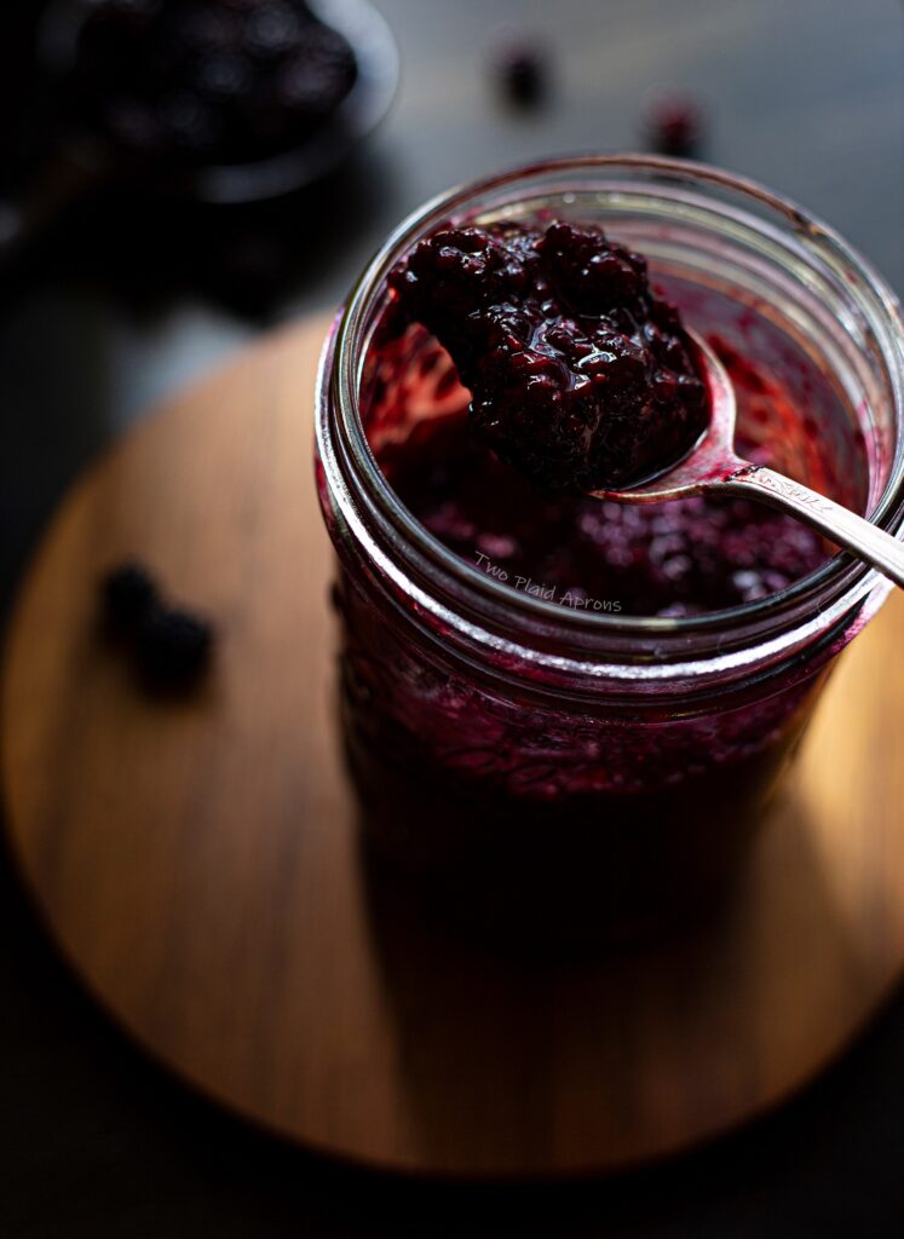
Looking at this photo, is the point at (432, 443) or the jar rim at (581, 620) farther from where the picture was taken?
Farther: the point at (432, 443)
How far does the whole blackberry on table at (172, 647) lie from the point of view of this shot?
Depth: 41.7 centimetres.
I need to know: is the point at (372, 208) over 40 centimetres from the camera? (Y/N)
Y
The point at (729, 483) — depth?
The camera is 31.0 centimetres from the point at (729, 483).
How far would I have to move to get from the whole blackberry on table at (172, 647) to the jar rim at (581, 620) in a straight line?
14.7 centimetres
